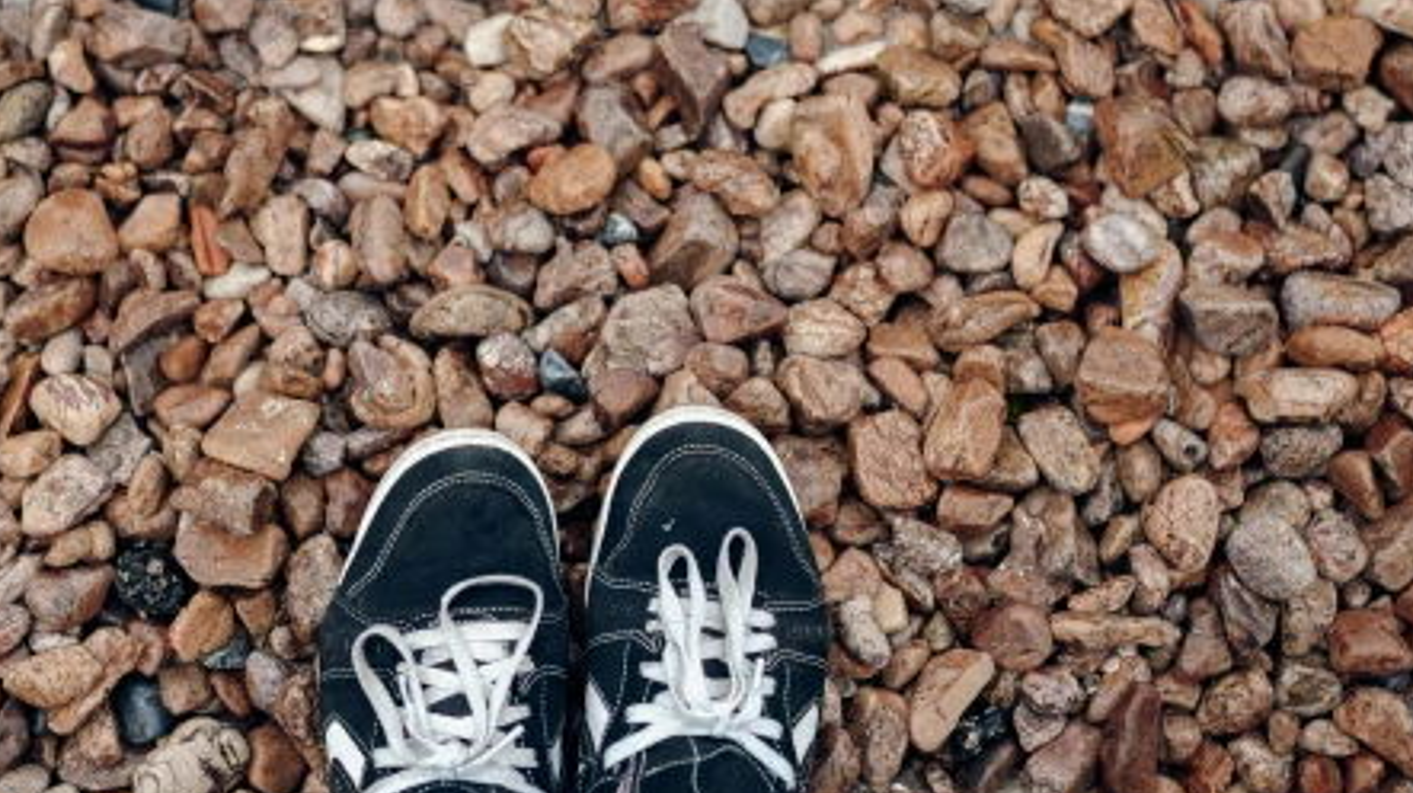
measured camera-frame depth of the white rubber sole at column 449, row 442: 86 centimetres.
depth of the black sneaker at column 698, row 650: 85 centimetres.
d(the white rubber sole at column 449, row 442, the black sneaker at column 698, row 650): 13 centimetres.
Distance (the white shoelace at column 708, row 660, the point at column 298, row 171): 27 centimetres.
